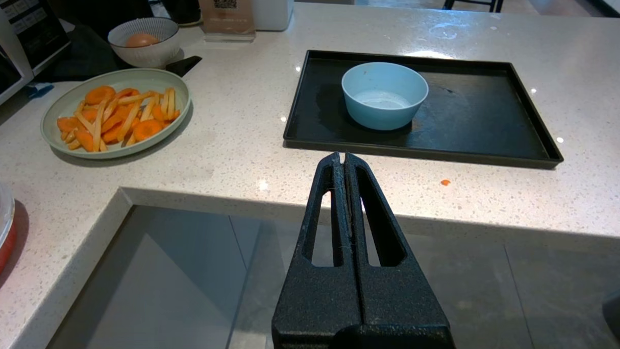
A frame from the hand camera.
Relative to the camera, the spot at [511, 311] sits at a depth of 110 cm.
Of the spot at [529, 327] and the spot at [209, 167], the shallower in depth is the spot at [209, 167].
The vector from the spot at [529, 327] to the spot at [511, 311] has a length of 7 cm.
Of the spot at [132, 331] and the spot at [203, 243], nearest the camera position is the spot at [132, 331].
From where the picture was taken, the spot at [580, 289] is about 115 cm away.
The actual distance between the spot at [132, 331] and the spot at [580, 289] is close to 140 cm.
